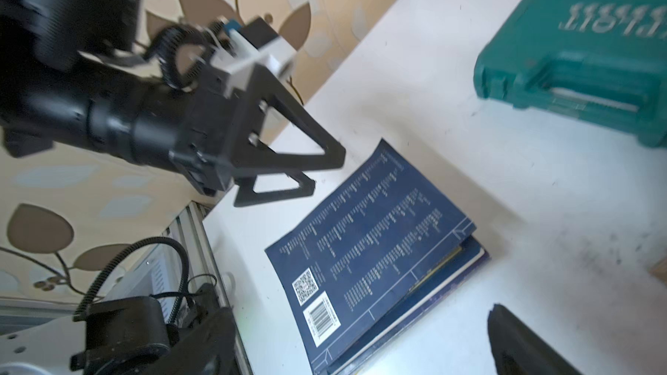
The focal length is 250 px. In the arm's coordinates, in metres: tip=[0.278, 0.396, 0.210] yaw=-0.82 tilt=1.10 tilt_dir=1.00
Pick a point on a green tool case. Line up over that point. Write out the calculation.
Green tool case: pixel (596, 52)
Spot straight below the gripper: (443, 344)
Gap right in the picture ≈ 0.195 m
Gap up in the picture ≈ 0.223 m
Picture right, in the arm's axes = (cos(yaw), sin(yaw)) = (cos(-0.82), sin(-0.82)) = (0.682, -0.731)
Picture up, in the arm's axes = (-sin(yaw), cos(yaw)) = (0.731, 0.682)
Move = gap right * picture right + gap up * picture up = 0.195 * (0.682, -0.731) + 0.223 * (0.731, 0.682) = (0.296, 0.010) m
New position = tip + move = (0.278, 0.396) + (0.296, 0.010) = (0.574, 0.406) m
Distance to move = sqrt(0.296^2 + 0.010^2) = 0.296 m
Lined up before the move (within 0.02 m)? 0.296 >= 0.02, so no
